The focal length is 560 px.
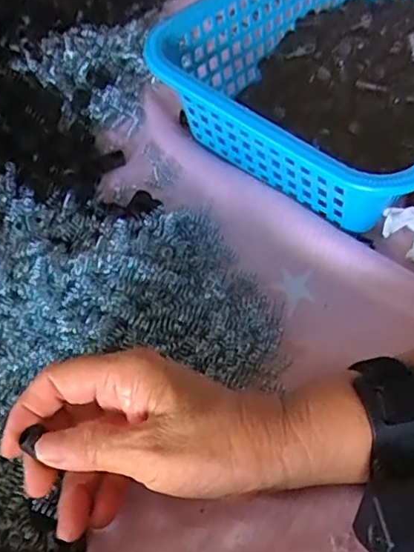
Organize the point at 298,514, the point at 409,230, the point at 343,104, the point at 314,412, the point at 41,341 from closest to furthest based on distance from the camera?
the point at 314,412 < the point at 298,514 < the point at 41,341 < the point at 409,230 < the point at 343,104

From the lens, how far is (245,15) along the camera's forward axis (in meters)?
0.46

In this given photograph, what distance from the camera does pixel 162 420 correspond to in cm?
24.5

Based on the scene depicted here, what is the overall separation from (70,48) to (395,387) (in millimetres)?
384

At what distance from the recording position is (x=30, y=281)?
35.2 centimetres

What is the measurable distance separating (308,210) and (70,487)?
243 mm

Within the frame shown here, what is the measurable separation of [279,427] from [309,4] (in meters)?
0.40

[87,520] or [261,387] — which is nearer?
[87,520]

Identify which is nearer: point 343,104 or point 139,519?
point 139,519

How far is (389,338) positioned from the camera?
13.91 inches

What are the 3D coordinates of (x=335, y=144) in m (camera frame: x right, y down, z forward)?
(0.102, -0.102, 0.456)

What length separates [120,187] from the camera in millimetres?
435

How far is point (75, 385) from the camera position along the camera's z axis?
265 millimetres

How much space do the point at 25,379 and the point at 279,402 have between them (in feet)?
0.49

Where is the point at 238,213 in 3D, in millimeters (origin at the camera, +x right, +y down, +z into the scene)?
(23, -43, 411)

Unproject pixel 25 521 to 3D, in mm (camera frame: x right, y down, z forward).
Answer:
(-94, 128, 283)

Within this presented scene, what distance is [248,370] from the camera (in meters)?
0.34

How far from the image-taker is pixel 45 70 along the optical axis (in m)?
0.48

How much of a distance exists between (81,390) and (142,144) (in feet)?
0.83

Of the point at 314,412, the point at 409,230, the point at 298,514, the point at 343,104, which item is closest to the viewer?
the point at 314,412

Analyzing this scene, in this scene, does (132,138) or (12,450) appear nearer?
(12,450)

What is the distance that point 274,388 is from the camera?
1.094 feet

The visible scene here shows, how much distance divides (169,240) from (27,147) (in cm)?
13.0
